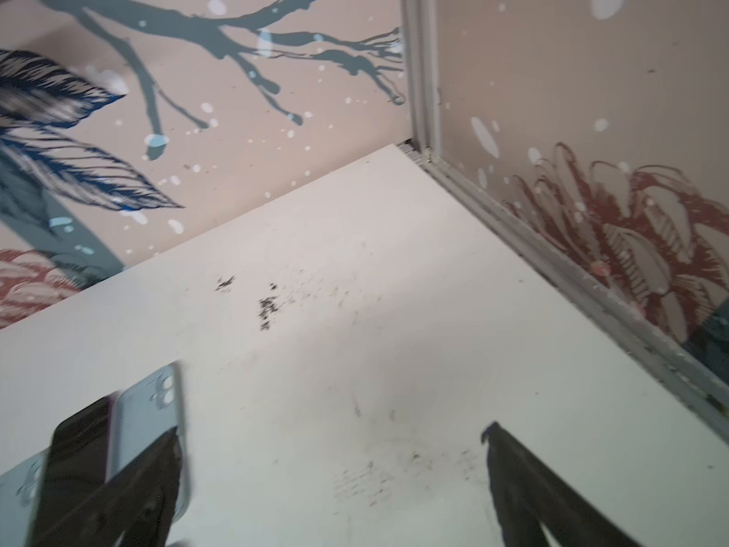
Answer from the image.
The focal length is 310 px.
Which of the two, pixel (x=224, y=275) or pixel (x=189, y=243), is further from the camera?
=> Pixel (x=189, y=243).
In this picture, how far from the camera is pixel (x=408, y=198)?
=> 0.45 meters.
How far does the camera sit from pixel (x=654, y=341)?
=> 0.32 meters.
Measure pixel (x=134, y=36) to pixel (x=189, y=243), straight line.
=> 0.27 meters.
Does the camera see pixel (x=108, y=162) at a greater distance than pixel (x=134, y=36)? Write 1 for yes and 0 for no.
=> 1
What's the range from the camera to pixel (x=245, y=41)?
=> 0.39 meters.
